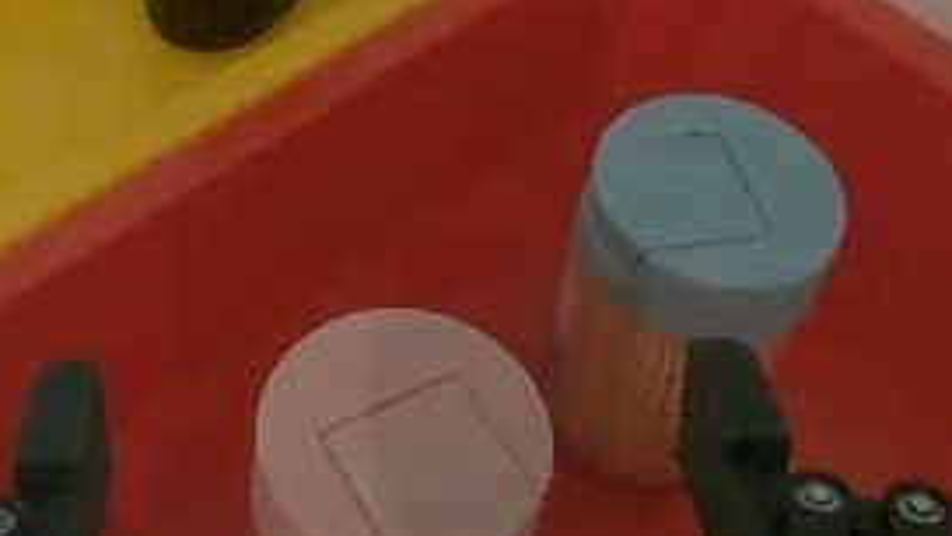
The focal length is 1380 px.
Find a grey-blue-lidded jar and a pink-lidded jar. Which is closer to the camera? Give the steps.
Grey-blue-lidded jar: pixel (715, 211), depth ~ 26.9 cm
Pink-lidded jar: pixel (404, 450), depth ~ 23.1 cm
Comparison: 23.1 < 26.9
Closer: pink-lidded jar
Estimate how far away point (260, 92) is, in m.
0.30
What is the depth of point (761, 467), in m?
0.15
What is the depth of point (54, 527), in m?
0.15
